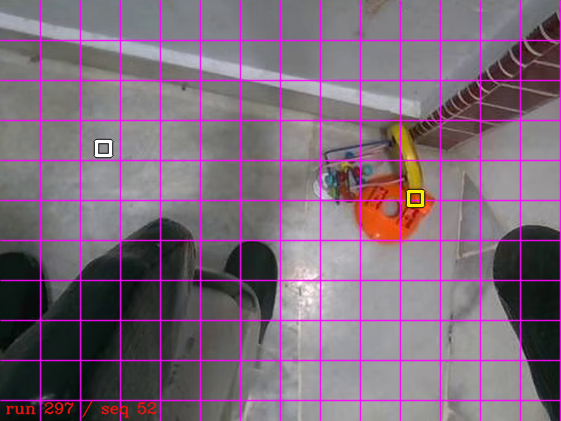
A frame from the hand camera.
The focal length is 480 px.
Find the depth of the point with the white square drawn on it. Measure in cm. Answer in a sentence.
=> The picture puts the point with the white square drawn on it at a depth of 65.0 cm.
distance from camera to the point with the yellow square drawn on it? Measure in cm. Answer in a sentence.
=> Looking through the camera, the point with the yellow square drawn on it is about 62.0 cm away.
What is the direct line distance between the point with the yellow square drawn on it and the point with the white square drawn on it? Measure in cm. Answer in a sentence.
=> Between the point with the yellow square drawn on it and the point with the white square drawn on it, the distance is 41.7 cm.
